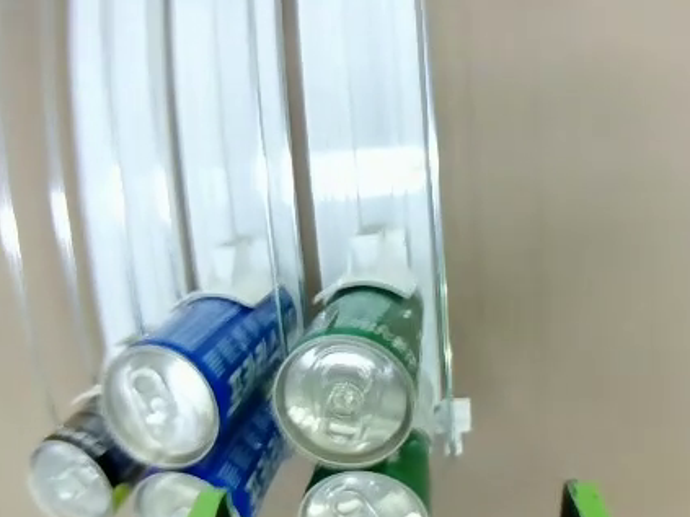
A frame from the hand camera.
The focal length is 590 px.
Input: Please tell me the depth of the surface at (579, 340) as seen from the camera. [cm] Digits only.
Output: 32.8
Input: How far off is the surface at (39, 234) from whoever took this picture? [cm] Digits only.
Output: 36.9
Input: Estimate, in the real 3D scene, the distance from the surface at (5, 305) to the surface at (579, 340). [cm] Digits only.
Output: 39.1
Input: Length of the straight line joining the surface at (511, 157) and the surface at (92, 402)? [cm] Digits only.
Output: 26.4
